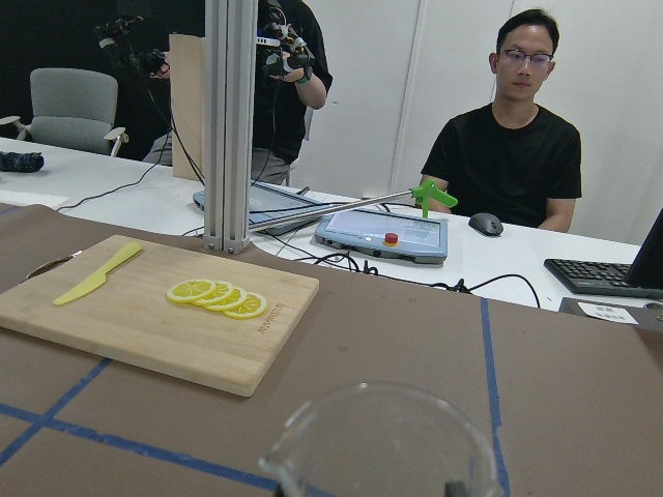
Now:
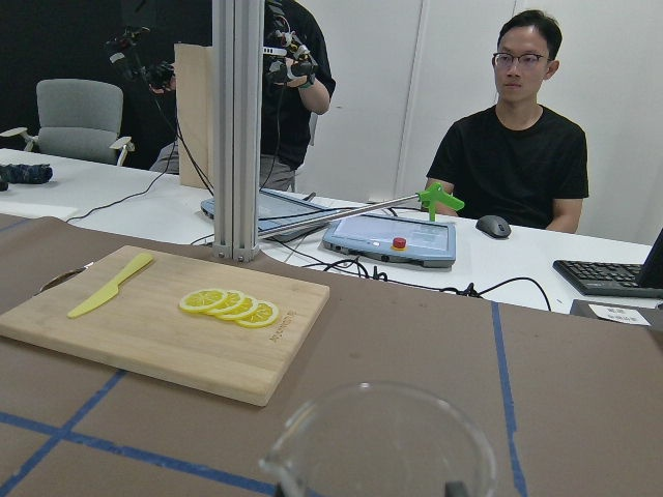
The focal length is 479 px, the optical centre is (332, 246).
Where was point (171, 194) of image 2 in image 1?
[163, 185]
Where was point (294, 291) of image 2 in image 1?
[283, 283]
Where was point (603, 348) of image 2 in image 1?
[590, 345]
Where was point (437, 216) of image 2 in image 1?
[430, 213]
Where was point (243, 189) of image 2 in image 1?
[235, 181]
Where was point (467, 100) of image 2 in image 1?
[463, 98]
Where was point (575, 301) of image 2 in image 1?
[564, 299]
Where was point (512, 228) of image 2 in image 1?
[504, 226]
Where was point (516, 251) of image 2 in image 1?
[508, 248]
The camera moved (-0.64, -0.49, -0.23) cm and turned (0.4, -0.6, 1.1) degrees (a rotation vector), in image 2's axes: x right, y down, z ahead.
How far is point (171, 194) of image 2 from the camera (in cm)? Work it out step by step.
Same point in image 1: (163, 185)
Lens distortion: small
Without the rotation = (163, 185) rotated by (-0.4, 0.6, -1.1) degrees = (168, 192)
Disparity in x = 168 - 171 = -3 px, too small to triangulate
Estimated depth ≈ 135.3 cm
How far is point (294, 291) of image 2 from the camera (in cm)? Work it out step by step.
Same point in image 1: (283, 283)
Lens distortion: small
Without the rotation = (283, 283) rotated by (-0.4, 0.6, -1.1) degrees = (289, 287)
Disparity in x = 289 - 294 = -5 px, too small to triangulate
Estimated depth ≈ 65.0 cm
